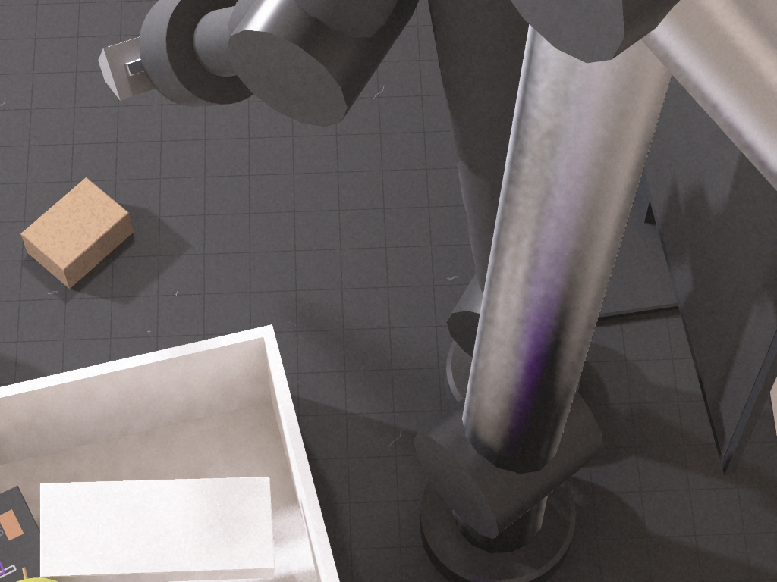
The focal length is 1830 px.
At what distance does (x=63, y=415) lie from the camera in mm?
1432

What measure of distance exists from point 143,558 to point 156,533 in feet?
0.073

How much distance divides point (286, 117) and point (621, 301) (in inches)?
13.63

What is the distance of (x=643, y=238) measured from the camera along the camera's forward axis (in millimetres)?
1573

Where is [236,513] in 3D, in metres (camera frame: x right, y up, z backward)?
(-0.115, -0.168, -1.380)

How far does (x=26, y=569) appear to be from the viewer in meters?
1.362

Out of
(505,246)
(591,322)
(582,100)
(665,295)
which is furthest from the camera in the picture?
(665,295)

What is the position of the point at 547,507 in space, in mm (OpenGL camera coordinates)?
(124, -169, -1429)

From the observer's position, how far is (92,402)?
142.6cm

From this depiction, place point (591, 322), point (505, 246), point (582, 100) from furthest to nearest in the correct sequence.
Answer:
point (591, 322), point (505, 246), point (582, 100)

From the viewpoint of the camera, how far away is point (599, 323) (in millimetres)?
1544

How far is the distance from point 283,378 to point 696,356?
12.61 inches

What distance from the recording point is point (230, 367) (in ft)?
4.703

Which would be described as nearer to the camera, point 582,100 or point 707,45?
point 707,45

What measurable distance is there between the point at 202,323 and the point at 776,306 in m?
0.542

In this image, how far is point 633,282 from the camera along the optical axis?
5.092 ft

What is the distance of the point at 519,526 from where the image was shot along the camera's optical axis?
1.366 metres

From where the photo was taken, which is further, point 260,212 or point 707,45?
point 260,212

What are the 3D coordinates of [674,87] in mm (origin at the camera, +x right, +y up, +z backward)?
(214, 152, -1370)

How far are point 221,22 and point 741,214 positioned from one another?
1.220 ft

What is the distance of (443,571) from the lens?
1.425 metres

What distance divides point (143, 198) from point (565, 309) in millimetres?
654

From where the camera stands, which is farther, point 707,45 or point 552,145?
point 552,145
